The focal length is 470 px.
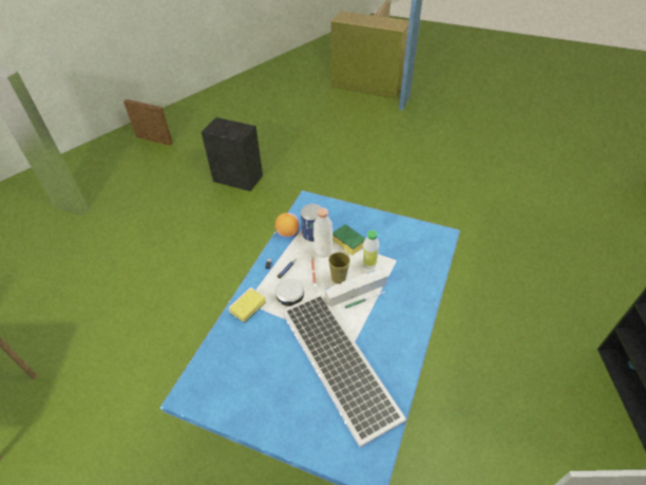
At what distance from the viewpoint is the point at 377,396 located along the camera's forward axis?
115.2 cm

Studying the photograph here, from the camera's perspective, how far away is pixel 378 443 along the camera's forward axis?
3.582 feet

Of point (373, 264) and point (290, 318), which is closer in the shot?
point (290, 318)

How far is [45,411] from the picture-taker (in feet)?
7.023

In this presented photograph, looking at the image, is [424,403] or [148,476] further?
[424,403]

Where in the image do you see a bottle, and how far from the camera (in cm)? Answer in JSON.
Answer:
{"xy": [371, 250], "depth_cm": 139.5}

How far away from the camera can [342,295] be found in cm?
134.4

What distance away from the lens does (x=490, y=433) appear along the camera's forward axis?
79.97 inches

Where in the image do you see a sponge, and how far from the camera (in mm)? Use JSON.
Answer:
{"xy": [348, 239], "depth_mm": 1499}

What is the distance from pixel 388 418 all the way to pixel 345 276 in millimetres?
439

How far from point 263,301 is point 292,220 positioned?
303mm

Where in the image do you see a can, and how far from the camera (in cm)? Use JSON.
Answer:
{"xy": [308, 221], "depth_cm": 147.0}

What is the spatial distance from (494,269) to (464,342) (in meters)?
0.547

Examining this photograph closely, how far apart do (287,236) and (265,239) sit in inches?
53.26

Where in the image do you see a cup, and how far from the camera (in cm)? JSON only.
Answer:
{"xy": [339, 262], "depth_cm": 142.0}

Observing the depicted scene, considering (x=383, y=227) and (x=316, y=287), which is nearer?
(x=316, y=287)

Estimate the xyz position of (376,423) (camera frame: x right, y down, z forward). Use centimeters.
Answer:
(12.7, 43.3, 111.0)

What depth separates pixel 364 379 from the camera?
1184 millimetres

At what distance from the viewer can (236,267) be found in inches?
106.88

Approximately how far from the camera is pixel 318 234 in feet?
4.655

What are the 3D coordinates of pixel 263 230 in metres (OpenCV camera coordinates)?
(-0.374, -0.072, 2.920)
